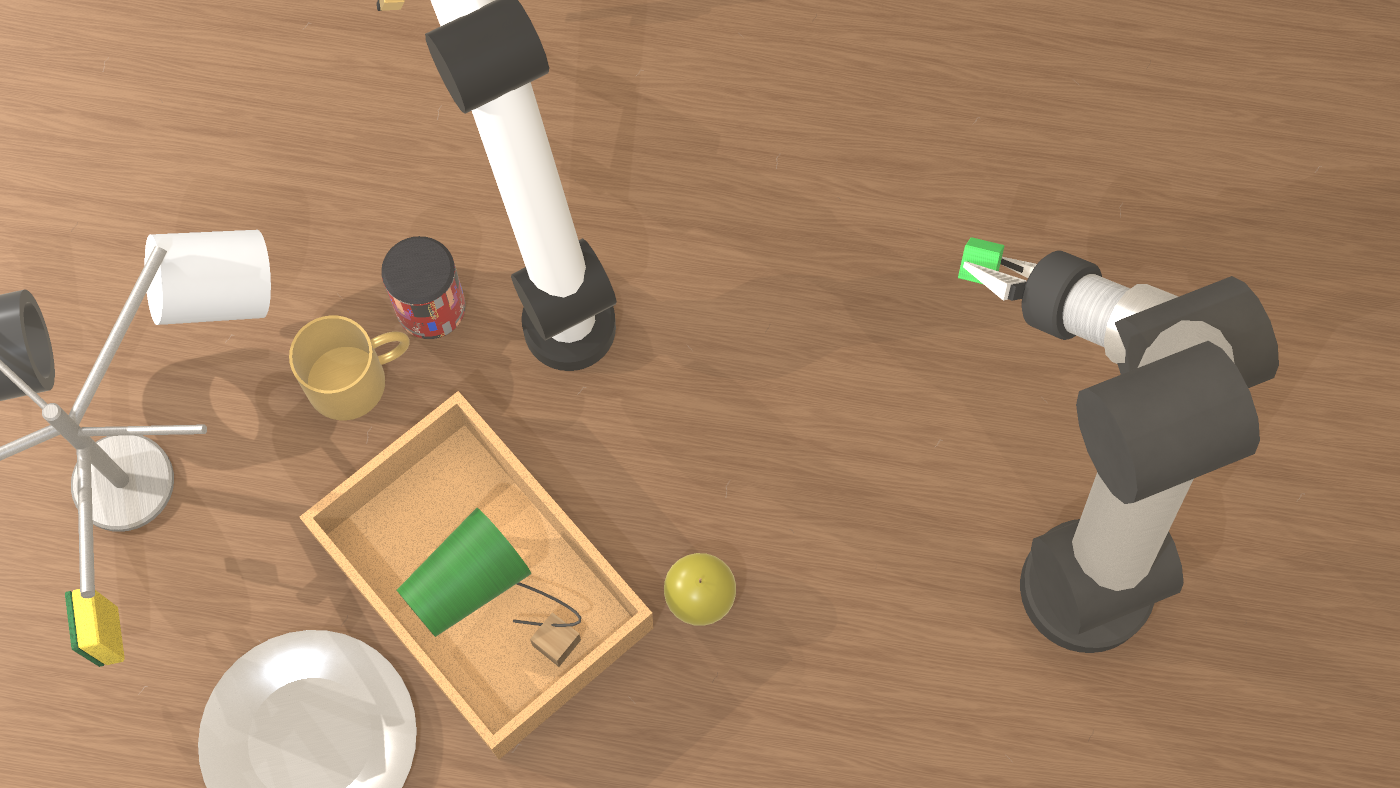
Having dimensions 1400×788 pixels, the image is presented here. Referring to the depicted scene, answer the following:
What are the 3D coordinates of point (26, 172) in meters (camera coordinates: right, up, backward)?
(-0.732, 0.241, -2.059)

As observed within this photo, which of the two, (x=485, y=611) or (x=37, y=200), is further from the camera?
(x=37, y=200)

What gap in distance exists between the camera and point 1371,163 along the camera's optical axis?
6.823ft

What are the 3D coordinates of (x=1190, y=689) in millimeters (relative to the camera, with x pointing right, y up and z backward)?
(490, -295, -1893)

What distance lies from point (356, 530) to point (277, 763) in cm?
24.4

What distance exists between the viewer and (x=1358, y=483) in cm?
196.3

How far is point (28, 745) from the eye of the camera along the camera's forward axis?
6.113ft

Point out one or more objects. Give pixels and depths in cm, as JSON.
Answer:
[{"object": "cup", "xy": [463, 574], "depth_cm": 182.2}]

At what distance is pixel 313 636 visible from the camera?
188.4 centimetres

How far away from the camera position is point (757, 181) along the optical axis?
206.5 centimetres

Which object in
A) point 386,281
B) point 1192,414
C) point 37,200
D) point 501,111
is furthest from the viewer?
point 37,200

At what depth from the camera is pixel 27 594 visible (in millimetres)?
1911

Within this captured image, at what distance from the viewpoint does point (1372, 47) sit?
212.5 cm

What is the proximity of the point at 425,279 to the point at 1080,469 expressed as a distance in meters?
0.701

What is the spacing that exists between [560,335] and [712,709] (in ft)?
1.346

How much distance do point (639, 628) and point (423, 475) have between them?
0.940 ft

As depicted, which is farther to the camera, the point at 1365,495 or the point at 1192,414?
the point at 1365,495

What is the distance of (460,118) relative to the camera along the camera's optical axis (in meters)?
2.085
